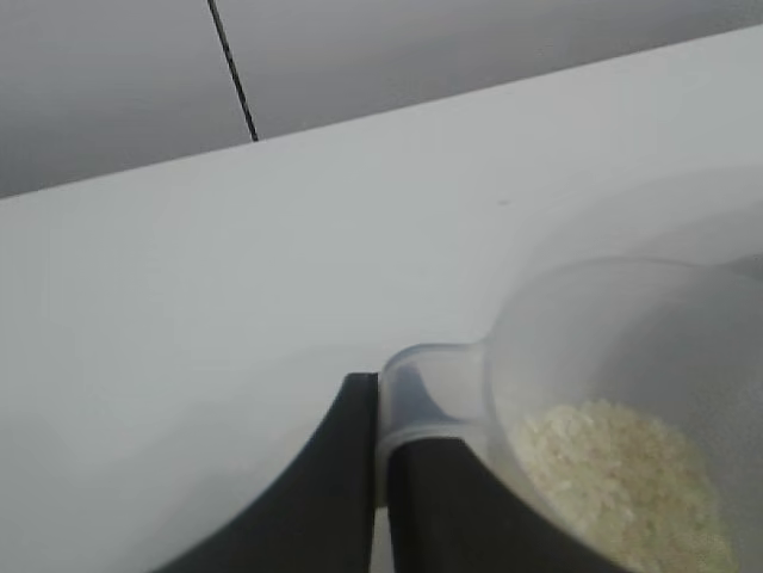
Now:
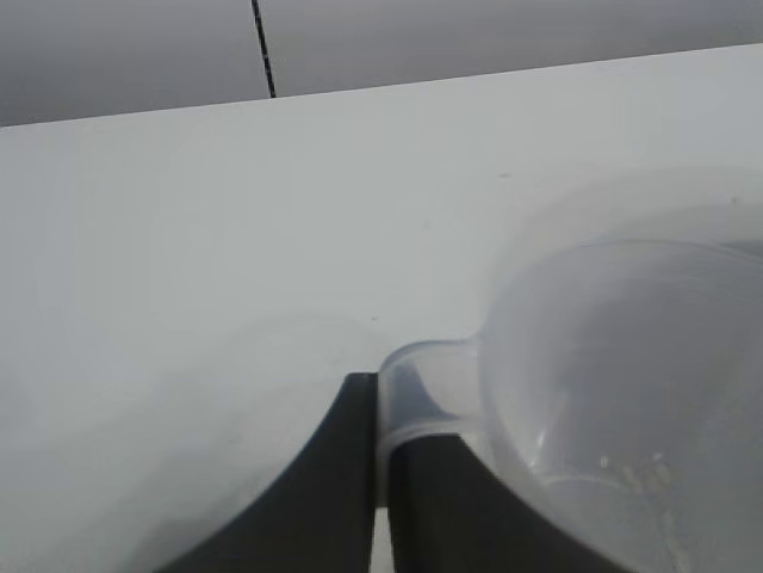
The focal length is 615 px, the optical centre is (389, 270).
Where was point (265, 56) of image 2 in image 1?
[243, 102]
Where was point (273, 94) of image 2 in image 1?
[255, 138]
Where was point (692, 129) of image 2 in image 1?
[696, 125]
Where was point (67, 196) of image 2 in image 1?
[48, 272]
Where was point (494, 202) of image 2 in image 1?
[494, 228]
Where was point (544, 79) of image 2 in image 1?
[533, 90]
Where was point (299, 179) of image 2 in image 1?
[287, 226]
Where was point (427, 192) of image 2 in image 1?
[422, 225]
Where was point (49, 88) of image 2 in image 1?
[27, 160]
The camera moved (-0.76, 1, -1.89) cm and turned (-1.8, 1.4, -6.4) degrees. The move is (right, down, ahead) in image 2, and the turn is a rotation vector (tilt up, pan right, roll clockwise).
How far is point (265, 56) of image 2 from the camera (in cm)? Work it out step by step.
In image 1: (243, 102)
Lens distortion: small
With the camera's turn undone = (243, 102) rotated by (1.8, -1.4, 6.4) degrees = (247, 64)
Disparity in x = 247 - 265 = -18 px
Pixels from centre = 247 - 389 = -142 px
Depth = (focal length · move right - pixels from centre · move ahead) / disparity = (615 · (-0.76) - (-142) · (-1.89)) / (-18) = (-467.4 - 268.38) / (-18) = -735.78 / (-18) = 40.9 cm
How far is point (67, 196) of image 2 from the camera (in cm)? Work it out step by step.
In image 1: (48, 272)
Lens distortion: small
With the camera's turn undone = (48, 272) rotated by (1.8, -1.4, 6.4) degrees = (31, 213)
Disparity in x = 31 - 67 = -36 px
Pixels from centre = 31 - 389 = -358 px
Depth = (focal length · move right - pixels from centre · move ahead) / disparity = (615 · (-0.76) - (-358) · (-1.89)) / (-36) = (-467.4 - 676.62) / (-36) = -1144.02 / (-36) = 31.8 cm
